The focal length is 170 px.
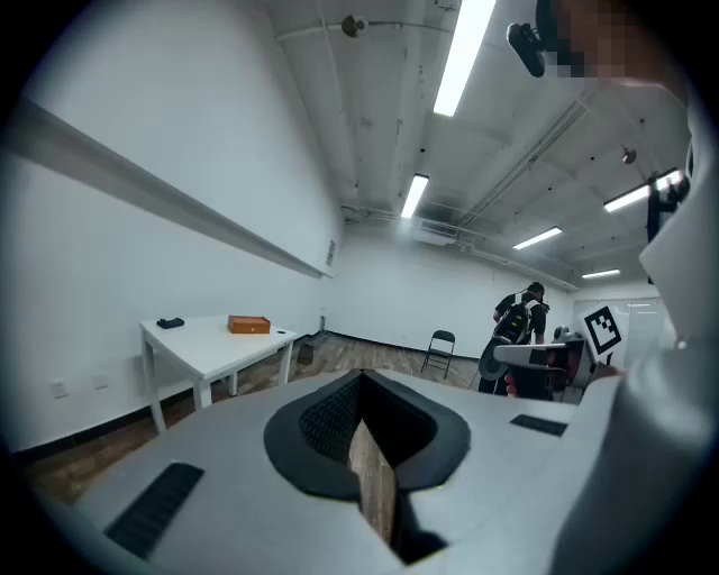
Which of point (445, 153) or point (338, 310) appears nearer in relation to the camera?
point (445, 153)

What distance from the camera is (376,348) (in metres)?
3.71

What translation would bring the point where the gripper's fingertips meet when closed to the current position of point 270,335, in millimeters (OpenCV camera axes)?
(-594, 259, 898)

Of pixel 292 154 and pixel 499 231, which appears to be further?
pixel 499 231

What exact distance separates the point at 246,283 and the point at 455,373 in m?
3.67

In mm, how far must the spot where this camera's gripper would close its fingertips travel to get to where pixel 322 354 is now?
2960

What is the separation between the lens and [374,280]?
4.20 m

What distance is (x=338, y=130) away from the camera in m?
1.69

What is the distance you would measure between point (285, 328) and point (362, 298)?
2.09 meters

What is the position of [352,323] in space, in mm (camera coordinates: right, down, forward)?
(-199, 908, 4127)

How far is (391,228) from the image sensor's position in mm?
4308

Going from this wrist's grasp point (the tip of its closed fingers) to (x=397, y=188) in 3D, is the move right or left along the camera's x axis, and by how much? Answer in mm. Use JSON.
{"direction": "right", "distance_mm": 699}

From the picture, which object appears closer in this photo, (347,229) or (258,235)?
(258,235)

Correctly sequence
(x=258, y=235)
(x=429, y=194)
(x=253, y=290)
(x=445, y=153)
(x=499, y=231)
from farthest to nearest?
1. (x=499, y=231)
2. (x=429, y=194)
3. (x=445, y=153)
4. (x=253, y=290)
5. (x=258, y=235)

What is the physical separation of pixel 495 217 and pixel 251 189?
4.43 m

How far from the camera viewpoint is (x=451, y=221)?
3703 mm

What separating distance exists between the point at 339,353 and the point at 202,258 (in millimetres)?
2586

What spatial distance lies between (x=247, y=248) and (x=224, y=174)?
759mm

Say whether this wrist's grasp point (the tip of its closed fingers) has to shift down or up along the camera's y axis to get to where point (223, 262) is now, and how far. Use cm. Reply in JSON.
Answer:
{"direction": "up", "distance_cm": 26.7}

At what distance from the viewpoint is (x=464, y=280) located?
4.08 meters

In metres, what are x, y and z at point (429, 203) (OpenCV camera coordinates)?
(1.478, -1.784, 3.253)

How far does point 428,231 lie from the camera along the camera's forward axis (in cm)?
350.8

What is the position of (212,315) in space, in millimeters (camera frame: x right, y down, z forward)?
(-1250, 235, 1165)

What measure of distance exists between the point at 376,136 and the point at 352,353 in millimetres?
3604

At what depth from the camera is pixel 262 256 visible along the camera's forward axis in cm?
171.7

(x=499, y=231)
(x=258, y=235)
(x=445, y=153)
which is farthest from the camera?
(x=499, y=231)

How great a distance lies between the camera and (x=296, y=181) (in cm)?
171.5
